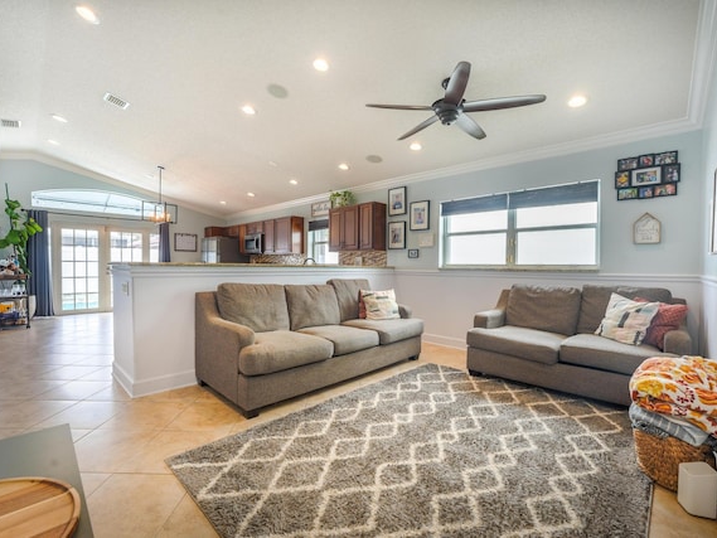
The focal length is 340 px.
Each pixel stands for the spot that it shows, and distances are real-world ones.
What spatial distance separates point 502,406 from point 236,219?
26.7 feet

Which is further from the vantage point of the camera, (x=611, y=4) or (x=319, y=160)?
(x=319, y=160)

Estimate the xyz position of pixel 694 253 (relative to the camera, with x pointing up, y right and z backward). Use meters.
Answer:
(0.14, 3.04, -3.08)

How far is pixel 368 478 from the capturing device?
172 cm

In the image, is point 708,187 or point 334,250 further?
point 334,250

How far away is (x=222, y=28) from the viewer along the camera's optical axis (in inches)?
110

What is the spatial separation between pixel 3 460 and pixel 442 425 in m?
2.15

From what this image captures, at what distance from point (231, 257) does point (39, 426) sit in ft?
21.3

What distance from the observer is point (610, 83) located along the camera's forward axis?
2772 mm

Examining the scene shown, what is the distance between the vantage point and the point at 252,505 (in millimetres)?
1505

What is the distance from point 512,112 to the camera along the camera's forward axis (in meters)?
3.35

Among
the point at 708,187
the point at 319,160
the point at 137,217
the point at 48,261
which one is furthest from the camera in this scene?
the point at 137,217

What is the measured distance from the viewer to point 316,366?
2.74 m

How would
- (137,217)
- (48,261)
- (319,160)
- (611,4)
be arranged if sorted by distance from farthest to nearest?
(137,217) > (48,261) > (319,160) > (611,4)

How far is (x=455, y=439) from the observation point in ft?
6.96

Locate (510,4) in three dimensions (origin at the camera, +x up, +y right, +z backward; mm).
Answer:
(1744, 1003, -2232)

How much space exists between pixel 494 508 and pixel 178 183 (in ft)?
25.3

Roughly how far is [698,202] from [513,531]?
3375 millimetres

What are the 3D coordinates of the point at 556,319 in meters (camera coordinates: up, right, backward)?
(-0.50, 1.96, -3.36)

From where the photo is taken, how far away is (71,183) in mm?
7019

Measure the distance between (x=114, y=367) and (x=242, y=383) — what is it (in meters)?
1.76

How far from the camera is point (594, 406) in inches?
103

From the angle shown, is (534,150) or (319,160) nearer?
(534,150)
